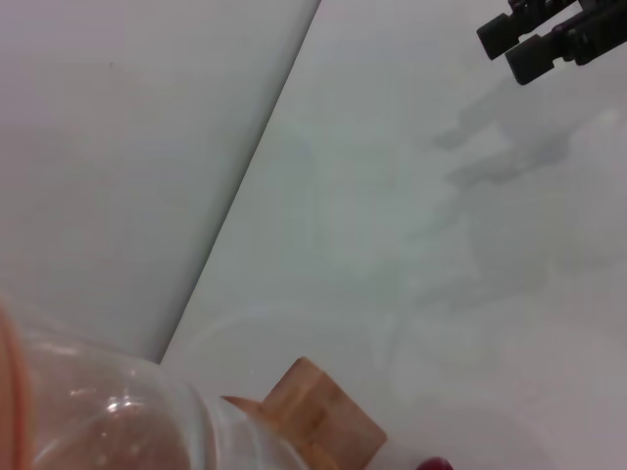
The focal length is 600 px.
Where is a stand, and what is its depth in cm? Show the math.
Position in the image: (323, 416)
Opposite edges: (288, 441), (335, 382)
Size in the image = sqrt((335 - 288)**2 + (441 - 382)**2) = 75 px
True size ~ 3.2 cm
Depth = focal length * true size / size in the image = 600 * 3.2 / 75 = 25.6 cm
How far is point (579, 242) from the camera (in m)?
0.379
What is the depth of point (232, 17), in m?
0.468
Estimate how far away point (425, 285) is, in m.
0.400
